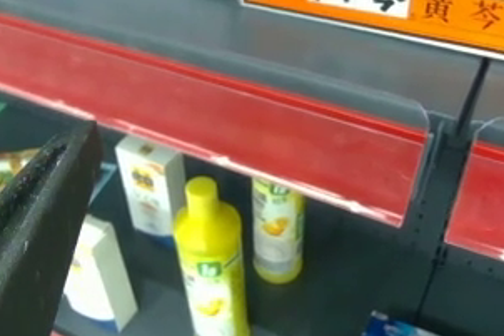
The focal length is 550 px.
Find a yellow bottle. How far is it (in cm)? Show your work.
Location: (209, 219)
Endpoints: (182, 271), (242, 266)
Span in the image = √((242 − 182)² + (271 − 266)²) = 60 px
Actual span ≈ 5.3 cm
Depth = focal length × actual span ÷ span in the image = 550 × 5.3 ÷ 60 = 48.6 cm
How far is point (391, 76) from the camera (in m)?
0.238
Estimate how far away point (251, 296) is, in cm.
63.7
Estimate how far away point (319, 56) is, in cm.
25.0
